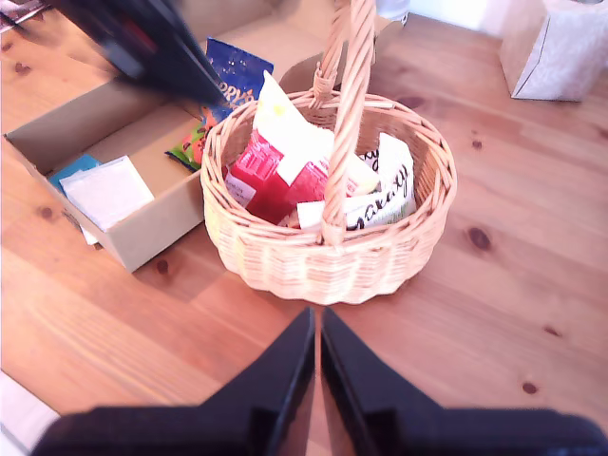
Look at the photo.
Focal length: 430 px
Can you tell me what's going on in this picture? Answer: A wicker basket holding packaged items stands on a wooden surface next to an open cardboard box with more packages, with dark gripper fingers at the bottom edge and a blurry dark shape at the upper left.
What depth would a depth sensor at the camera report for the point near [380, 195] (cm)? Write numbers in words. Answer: Thirty-three centimetres.
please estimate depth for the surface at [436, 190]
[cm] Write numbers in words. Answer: Thirty-five centimetres.
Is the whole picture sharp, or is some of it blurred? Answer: Most of it is fairly clear, but the dark shape at the upper left is blurred and some bright areas look washed out.
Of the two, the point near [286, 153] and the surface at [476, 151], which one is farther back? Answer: The surface at [476, 151].
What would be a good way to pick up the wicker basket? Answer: Lift it by its tall handle.
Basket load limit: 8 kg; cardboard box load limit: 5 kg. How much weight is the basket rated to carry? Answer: The basket is rated to carry 8 kg.
